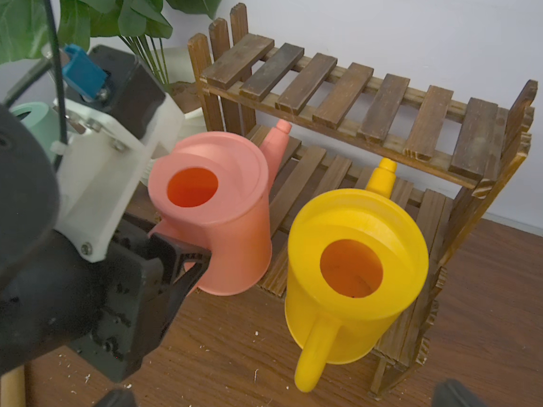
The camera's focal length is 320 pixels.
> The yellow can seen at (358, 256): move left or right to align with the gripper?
left
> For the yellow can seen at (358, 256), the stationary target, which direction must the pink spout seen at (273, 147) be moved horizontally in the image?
right
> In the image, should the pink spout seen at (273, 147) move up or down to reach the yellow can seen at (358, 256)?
down
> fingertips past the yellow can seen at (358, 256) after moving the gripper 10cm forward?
Nope.
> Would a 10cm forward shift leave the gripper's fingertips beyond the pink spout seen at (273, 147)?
Nope.
